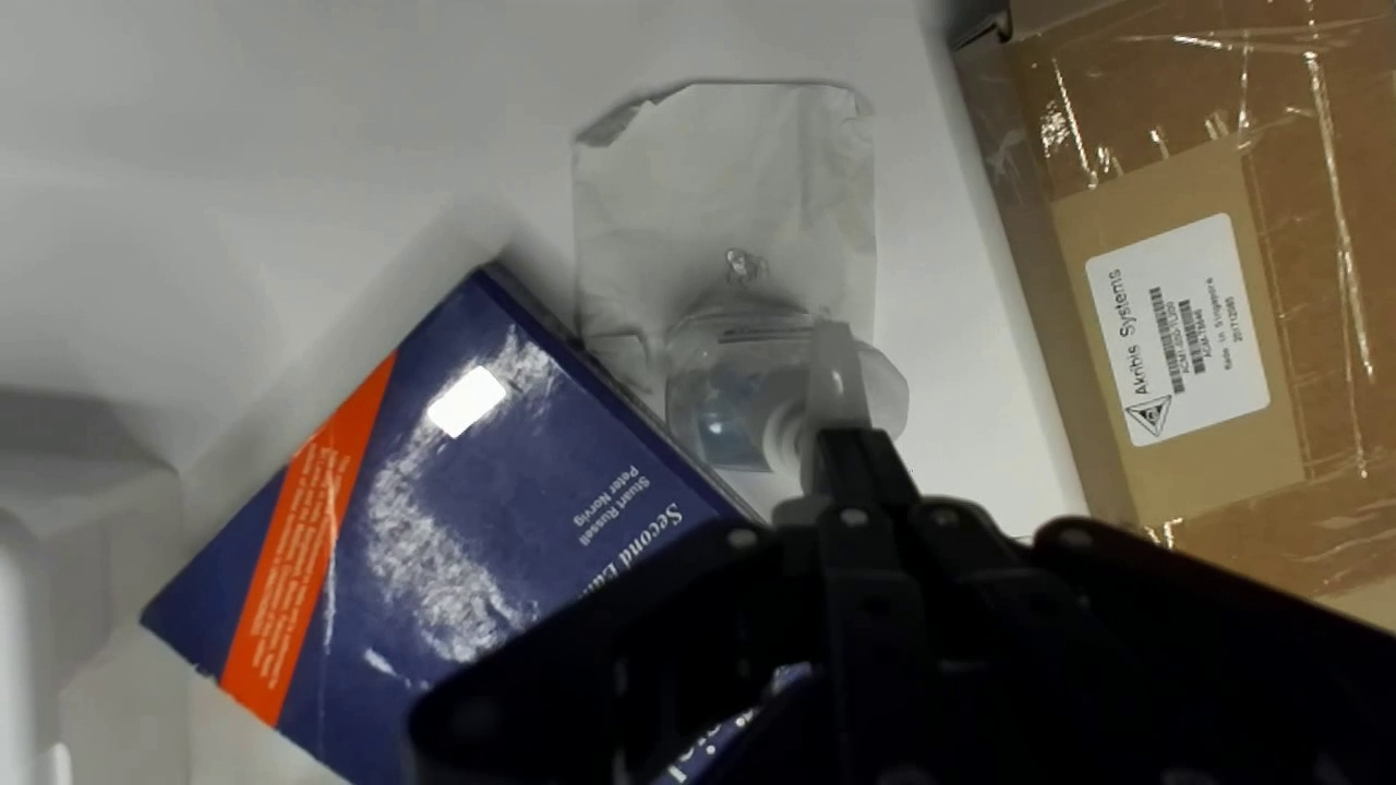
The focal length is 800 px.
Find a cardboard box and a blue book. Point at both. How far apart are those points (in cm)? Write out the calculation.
Cardboard box: at (1184, 121), depth ≈ 27.9 cm
Blue book: at (486, 483), depth ≈ 28.9 cm
Difference across the image ≈ 27.7 cm
Depth difference = 28.9 - 27.9 = 1.0 cm
Distance = √(difference across the image² + depth difference²) = √(27.7² + 1.0²) = 27.7 cm
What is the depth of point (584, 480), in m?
0.29
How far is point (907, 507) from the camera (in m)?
0.13
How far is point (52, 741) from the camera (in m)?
0.22
